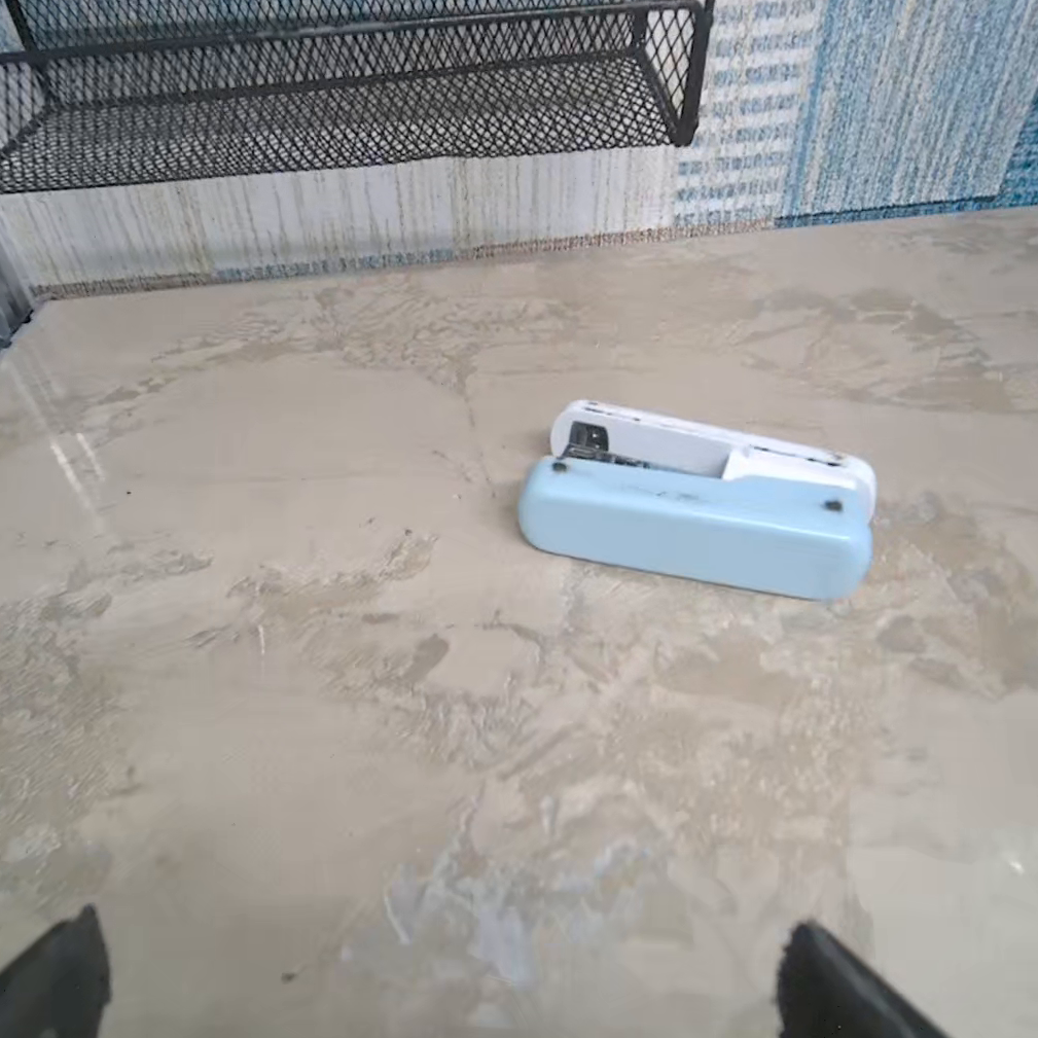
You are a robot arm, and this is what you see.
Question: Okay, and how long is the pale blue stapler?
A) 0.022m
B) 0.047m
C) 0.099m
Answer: C

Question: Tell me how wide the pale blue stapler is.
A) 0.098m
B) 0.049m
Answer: B

